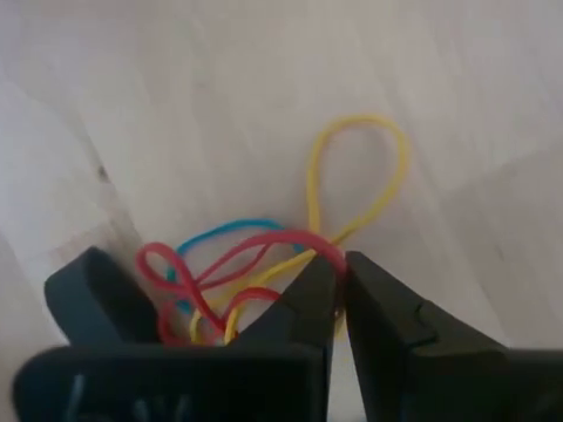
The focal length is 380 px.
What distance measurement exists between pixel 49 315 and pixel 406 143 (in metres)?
0.14

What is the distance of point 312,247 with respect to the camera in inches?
4.85

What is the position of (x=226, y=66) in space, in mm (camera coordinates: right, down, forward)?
(-17, -46, 123)

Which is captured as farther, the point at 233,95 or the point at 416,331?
the point at 233,95

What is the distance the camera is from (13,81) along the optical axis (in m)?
0.14

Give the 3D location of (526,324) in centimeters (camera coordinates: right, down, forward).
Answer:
(7.7, 3.6, 11.5)

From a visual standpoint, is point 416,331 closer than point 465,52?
Yes

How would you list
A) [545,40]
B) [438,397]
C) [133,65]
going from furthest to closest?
[133,65], [545,40], [438,397]

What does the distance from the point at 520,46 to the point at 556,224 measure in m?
0.06

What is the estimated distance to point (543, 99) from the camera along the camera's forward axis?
0.354ft

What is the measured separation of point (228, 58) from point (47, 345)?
0.12 m

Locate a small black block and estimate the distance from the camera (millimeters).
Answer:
(99,293), 122 millimeters

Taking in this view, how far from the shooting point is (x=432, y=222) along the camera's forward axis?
0.384ft

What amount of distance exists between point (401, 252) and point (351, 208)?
0.070 feet

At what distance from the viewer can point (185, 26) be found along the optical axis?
0.12 meters

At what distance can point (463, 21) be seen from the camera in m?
0.11

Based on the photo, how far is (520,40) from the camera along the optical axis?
4.23 inches

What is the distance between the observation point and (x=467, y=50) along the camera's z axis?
11.0cm
